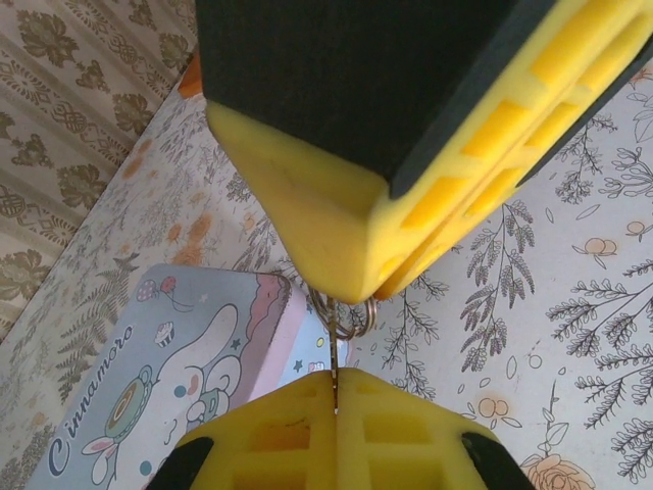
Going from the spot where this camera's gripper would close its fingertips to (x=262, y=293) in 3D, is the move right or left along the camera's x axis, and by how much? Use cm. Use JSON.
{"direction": "left", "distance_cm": 3.5}

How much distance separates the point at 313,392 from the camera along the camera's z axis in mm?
81

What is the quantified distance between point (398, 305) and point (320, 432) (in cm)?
18.3

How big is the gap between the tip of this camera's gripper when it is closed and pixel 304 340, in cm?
10.9

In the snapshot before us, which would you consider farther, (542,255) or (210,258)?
(210,258)

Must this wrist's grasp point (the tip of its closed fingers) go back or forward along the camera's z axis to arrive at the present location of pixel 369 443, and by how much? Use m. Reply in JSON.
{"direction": "back", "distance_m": 0.030}

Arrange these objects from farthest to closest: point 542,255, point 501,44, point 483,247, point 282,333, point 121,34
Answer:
point 121,34, point 483,247, point 542,255, point 282,333, point 501,44

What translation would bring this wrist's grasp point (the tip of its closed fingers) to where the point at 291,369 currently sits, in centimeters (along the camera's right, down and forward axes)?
(-2.1, 2.6, 10.0)

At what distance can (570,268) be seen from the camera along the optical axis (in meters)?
0.205

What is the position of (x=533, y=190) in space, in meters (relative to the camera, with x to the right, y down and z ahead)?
(0.123, -0.033, 0.239)

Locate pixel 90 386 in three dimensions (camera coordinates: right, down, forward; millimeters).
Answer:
(-139, 81, 227)

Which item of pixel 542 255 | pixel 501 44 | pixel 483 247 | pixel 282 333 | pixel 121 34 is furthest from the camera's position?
pixel 121 34

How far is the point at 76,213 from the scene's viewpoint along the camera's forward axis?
55.3 cm

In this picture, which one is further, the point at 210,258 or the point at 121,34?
the point at 121,34

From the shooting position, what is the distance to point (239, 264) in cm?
33.7

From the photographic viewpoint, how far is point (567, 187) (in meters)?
0.229

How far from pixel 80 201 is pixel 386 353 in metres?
0.521

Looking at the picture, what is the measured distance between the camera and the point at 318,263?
66 millimetres

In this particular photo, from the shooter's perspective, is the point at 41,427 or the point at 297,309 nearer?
the point at 297,309

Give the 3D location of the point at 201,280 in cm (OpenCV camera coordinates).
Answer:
(-7.4, 2.0, 22.8)

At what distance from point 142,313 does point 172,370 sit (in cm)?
5.4

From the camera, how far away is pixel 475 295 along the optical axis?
8.78 inches

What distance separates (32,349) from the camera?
436mm

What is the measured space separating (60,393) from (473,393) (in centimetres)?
37.1

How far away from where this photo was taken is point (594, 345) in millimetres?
183

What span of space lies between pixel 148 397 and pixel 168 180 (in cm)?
34.2

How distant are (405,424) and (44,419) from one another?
1.369 ft
